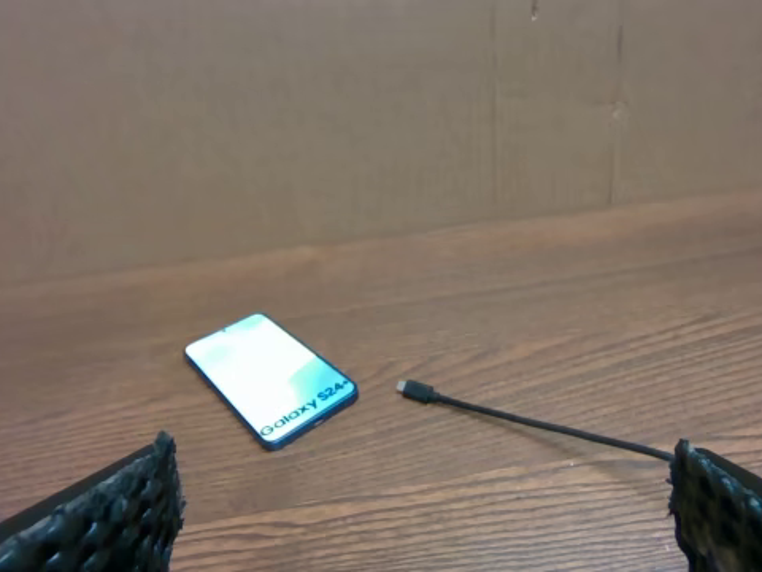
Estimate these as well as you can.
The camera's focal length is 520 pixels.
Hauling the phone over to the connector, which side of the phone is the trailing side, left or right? left
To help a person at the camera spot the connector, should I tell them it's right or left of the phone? right
